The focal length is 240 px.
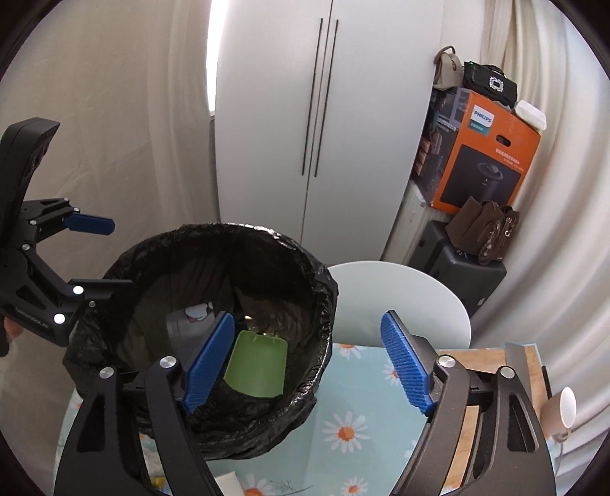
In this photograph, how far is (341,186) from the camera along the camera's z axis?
3.700 ft

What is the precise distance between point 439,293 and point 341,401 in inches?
10.61

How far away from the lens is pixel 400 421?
26.2cm

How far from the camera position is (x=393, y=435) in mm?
246

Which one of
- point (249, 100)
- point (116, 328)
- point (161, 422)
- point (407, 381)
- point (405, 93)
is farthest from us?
point (249, 100)

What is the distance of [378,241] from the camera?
1.320 m

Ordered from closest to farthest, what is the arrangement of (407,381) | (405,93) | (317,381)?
(407,381)
(317,381)
(405,93)

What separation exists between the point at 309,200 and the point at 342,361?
0.976m

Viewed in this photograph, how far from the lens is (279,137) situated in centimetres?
99.9

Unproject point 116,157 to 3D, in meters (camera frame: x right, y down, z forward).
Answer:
(-0.524, -0.269, 0.457)

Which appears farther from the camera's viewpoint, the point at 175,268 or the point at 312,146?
the point at 312,146

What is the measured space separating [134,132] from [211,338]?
2.397 feet

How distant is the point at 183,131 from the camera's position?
2.468 ft

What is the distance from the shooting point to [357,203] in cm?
118.2

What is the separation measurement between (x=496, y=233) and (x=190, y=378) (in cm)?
94.7

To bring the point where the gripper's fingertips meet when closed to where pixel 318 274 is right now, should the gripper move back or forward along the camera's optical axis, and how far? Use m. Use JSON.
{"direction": "forward", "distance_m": 0.084}

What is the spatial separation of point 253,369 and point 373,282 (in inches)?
10.42

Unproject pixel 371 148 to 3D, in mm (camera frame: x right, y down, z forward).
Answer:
(309, -488, 980)

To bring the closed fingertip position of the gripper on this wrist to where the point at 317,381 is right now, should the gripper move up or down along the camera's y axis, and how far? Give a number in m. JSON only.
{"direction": "down", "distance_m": 0.054}

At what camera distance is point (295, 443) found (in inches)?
9.32

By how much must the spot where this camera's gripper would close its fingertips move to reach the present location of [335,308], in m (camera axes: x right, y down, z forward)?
(0.026, 0.012, 0.075)

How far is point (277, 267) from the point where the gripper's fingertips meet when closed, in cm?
15.2

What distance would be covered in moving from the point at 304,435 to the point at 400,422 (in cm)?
14.3

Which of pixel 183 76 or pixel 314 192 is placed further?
pixel 314 192

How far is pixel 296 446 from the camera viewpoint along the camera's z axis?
0.233 meters

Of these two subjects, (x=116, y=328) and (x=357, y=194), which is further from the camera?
(x=357, y=194)

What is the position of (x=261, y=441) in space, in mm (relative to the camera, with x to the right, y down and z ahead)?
(-29, 129, 121)
